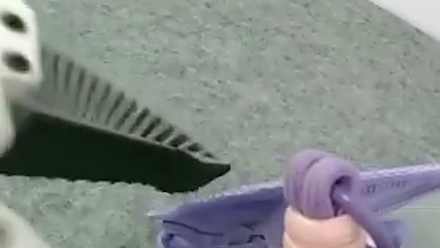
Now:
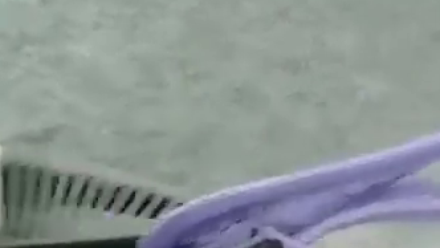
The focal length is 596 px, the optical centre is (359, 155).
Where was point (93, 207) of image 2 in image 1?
moved
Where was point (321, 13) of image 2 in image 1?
[233, 35]
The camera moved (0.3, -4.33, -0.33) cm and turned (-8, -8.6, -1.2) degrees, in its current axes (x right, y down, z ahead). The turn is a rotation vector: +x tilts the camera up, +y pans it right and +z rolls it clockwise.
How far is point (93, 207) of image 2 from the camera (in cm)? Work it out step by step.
Match in image 1: it moved, so can't triangulate
Depth: about 16.0 cm
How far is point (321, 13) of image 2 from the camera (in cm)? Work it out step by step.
Match in image 1: (233, 35)
Lens distortion: small
Corrected for the turn = (233, 35) rotated by (8, 8.6, 1.2) degrees = (325, -53)
Disparity in y = -53 - 13 = -66 px
Pixels from centre = -53 - 155 = -208 px
Depth = (focal length * move down - pixels from centre * move ahead) / disparity = (596 * (-4.33) - (-208) * (-0.33)) / (-66) = (-2580.68 - 68.64) / (-66) = -2649.32 / (-66) = 40.1 cm
